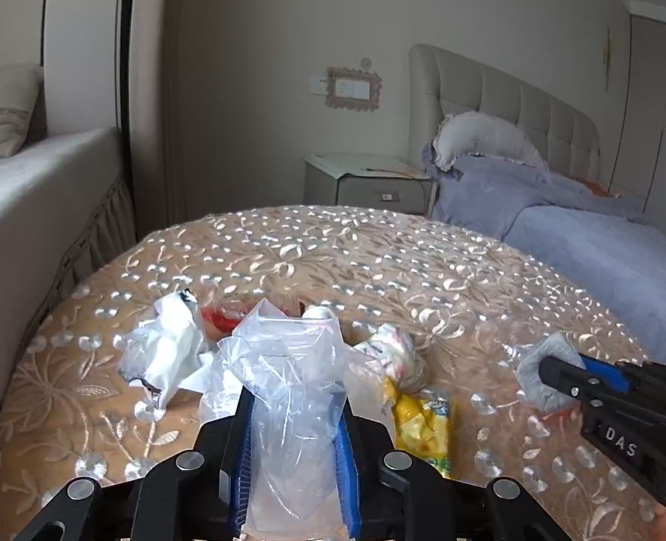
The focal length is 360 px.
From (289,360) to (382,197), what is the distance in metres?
1.37

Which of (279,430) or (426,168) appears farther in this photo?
(426,168)

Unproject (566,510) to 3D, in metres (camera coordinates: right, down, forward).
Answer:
(0.180, 0.166, 0.179)

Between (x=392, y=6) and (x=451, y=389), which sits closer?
(x=451, y=389)

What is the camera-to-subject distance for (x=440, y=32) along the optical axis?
1507 mm

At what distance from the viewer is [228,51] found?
1238mm

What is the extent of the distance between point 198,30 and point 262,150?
614 mm

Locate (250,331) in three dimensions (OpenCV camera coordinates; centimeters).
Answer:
(-3.2, 2.4, 13.6)

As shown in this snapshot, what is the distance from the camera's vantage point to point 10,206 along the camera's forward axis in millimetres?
276

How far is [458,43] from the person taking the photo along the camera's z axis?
5.121 ft

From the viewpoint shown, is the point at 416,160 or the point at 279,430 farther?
the point at 416,160

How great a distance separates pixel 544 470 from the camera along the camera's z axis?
8.34 inches

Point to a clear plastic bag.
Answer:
(289,385)

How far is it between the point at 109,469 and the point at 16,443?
0.09 meters

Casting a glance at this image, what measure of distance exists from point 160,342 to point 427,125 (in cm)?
162.3

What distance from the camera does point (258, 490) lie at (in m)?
0.09

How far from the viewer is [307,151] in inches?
62.77

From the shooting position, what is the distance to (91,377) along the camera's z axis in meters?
0.23
